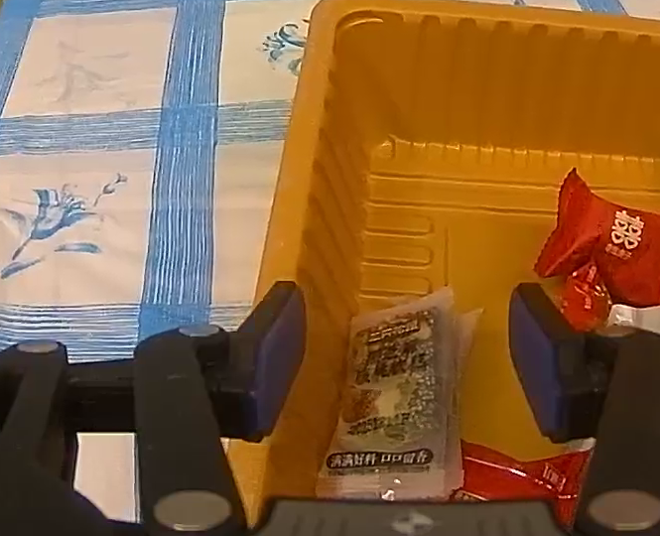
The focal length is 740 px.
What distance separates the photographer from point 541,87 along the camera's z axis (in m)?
0.32

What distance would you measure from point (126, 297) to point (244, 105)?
0.12m

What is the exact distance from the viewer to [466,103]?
32.8 cm

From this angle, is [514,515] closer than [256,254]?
Yes

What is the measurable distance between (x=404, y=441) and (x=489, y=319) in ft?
0.28

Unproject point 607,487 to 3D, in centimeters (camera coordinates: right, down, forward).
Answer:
(2.6, 2.3, 6.7)

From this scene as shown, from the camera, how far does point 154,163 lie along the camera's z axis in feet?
1.12

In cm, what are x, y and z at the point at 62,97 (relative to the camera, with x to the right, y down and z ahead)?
(-14.3, -8.4, 36.5)

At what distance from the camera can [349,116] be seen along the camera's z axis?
0.31 meters

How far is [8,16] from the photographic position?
1.326 feet

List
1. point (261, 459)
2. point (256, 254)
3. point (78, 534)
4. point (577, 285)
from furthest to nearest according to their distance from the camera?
point (256, 254), point (577, 285), point (261, 459), point (78, 534)

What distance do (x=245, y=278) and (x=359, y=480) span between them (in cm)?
11.1

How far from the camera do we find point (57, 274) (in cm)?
30.8

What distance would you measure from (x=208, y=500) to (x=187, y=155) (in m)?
0.29

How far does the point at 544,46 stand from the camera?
0.30 meters

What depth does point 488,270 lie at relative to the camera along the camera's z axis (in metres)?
0.31

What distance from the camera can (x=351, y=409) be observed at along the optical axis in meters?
0.25

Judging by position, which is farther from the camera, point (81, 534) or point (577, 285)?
point (577, 285)

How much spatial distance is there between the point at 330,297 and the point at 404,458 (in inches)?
2.66

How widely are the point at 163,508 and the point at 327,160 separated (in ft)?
0.70

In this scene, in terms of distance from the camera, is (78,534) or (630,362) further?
(630,362)

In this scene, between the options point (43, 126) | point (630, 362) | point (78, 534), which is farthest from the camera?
point (43, 126)

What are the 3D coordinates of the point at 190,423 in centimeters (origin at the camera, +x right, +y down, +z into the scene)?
(-1.6, 1.8, 8.3)
